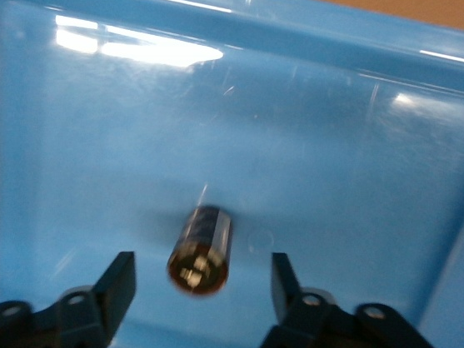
Do you know how wide the capacitor is?
Answer: Measured across, the capacitor comes to 1.1 inches.
Estimate how far from the lens the blue tray is.
Answer: Along the camera's viewing axis, the blue tray is 7.0 inches out.
